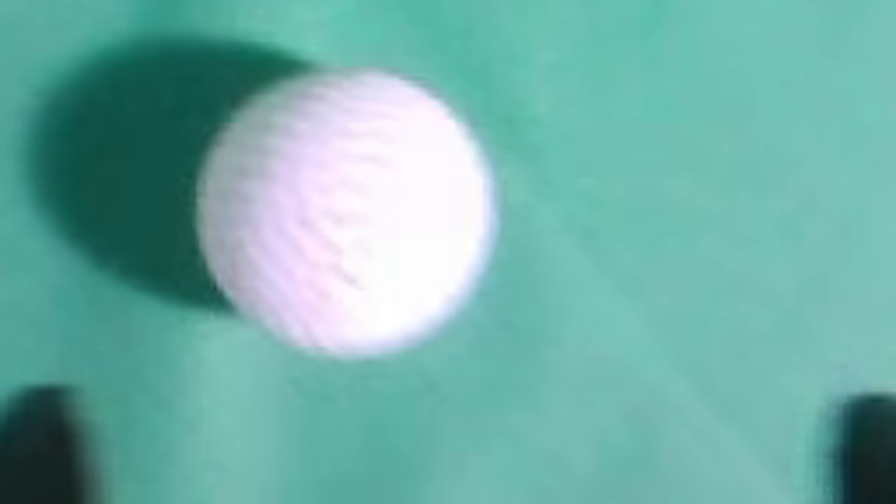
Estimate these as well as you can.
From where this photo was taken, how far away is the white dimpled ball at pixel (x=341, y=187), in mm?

211 mm

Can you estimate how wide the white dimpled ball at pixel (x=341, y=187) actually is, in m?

0.04 m

